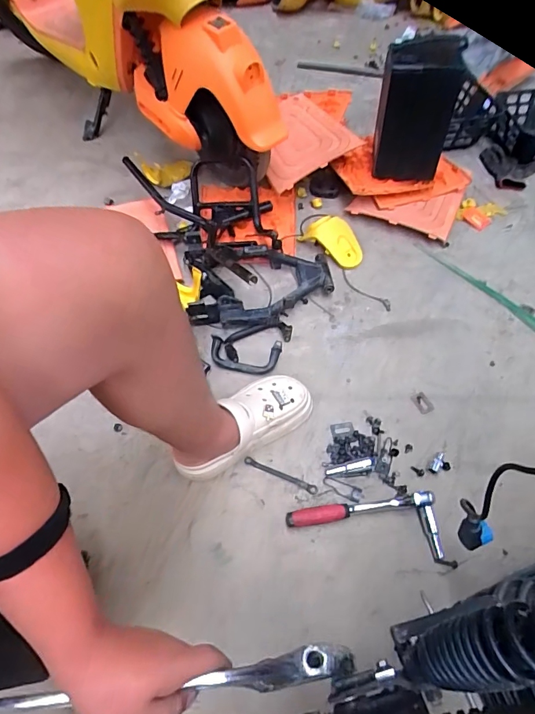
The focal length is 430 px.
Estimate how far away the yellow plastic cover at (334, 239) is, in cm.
106.6
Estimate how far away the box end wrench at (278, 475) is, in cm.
75.7
